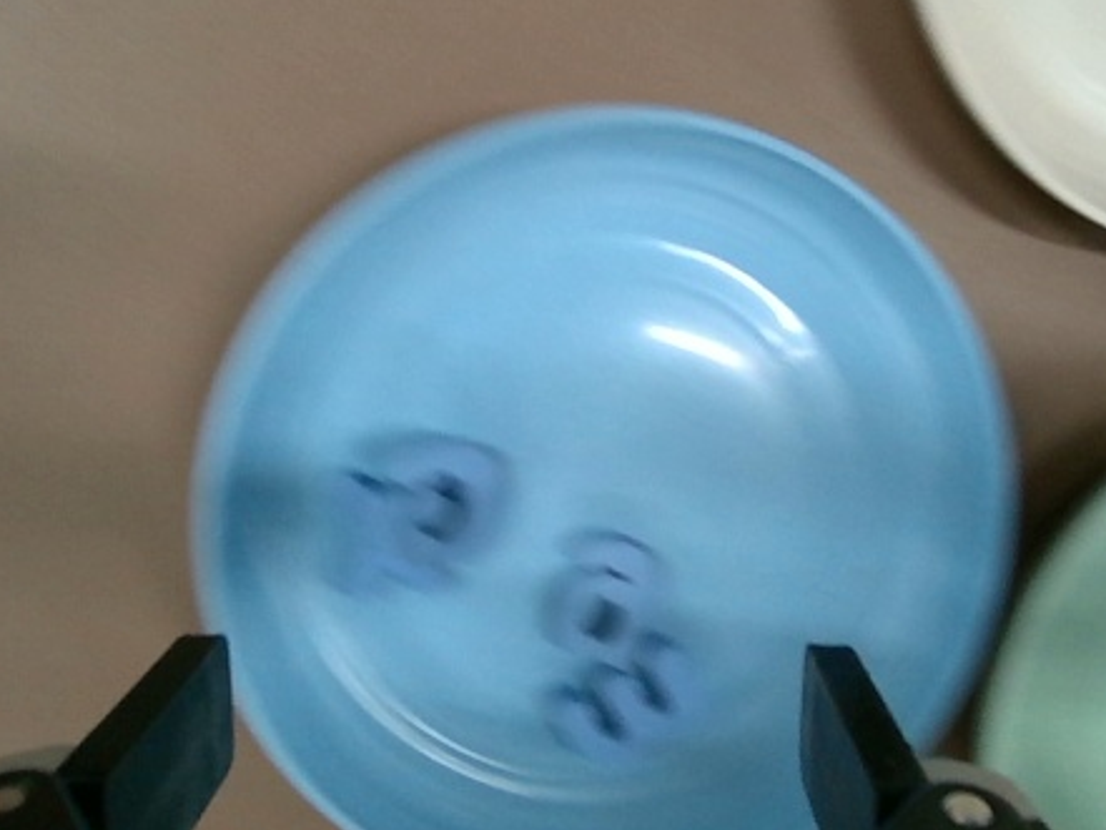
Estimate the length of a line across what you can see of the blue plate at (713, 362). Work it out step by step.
Physical size: about 20.2 cm
Edges: (286, 774), (912, 237)
Apparent size = sqrt((912 - 286)^2 + (774 - 237)^2) = 825 px
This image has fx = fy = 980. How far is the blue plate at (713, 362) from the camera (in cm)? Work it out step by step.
Distance = focal length * physical size / apparent size = 980 * 20.2 / 825 = 24.0 cm
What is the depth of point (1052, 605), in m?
0.28
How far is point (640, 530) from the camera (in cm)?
26.3
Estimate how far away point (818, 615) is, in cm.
26.6
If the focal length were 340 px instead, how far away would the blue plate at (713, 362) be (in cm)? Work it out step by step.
Distance = focal length * physical size / apparent size = 340 * 20.2 / 825 = 8.3 cm
